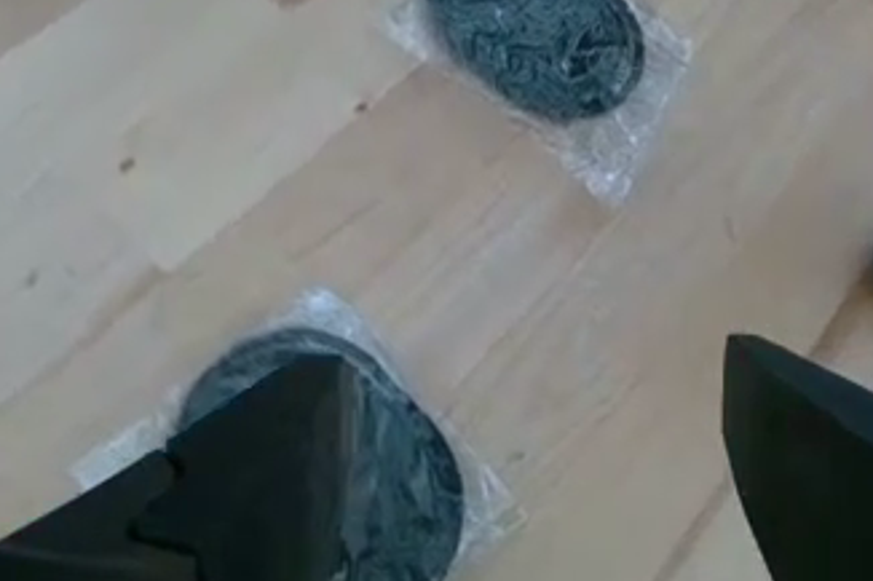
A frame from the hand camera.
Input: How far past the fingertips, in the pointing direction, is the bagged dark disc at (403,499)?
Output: 12.9 centimetres.
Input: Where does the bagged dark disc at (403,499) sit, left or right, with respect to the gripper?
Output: Left.
